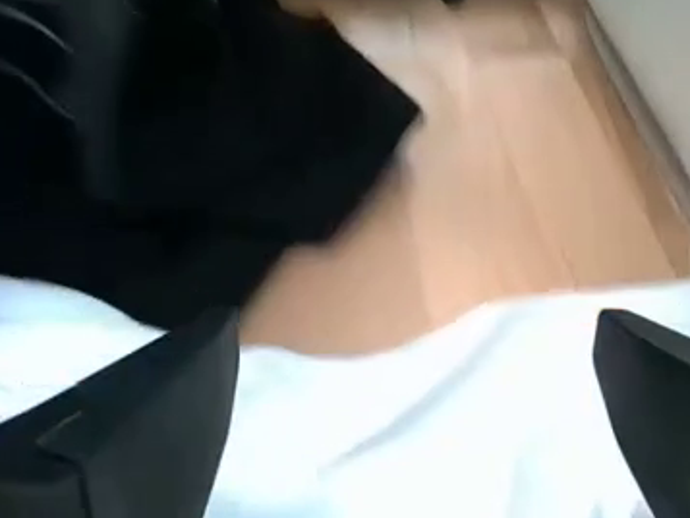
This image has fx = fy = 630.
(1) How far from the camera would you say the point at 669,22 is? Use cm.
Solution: 24.4 cm.
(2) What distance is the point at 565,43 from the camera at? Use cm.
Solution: 30.2 cm.
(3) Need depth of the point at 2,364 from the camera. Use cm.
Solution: 16.2 cm.
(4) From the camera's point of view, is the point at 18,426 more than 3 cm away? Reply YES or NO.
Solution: YES.
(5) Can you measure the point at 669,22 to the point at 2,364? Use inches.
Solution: 10.4 in.
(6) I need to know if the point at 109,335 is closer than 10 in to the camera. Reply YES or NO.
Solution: YES.
